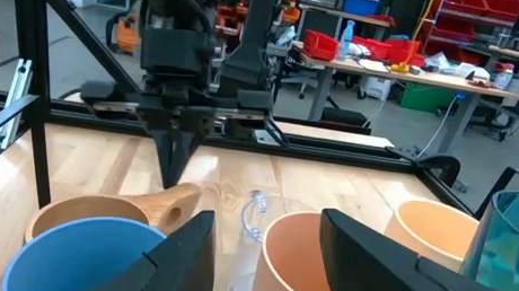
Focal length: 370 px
Is the blue cup located at column 73, row 259 right of the gripper or left of it?

Hmm, left.

From the wrist camera view, is the handle located at column 168, row 205 on the gripper's left side? (Y/N)

Y

Tell me whether the hand should shift up or down, as the wrist camera sees it, to point at the blue cup located at column 73, row 259.

Should be down.

remaining end effector advance to the handle located at column 168, row 205, in inches?

Still 7 in.

Would the gripper still be short of the blue cup located at column 73, row 259 after advancing 7 in in the direction it points? (Y/N)

N

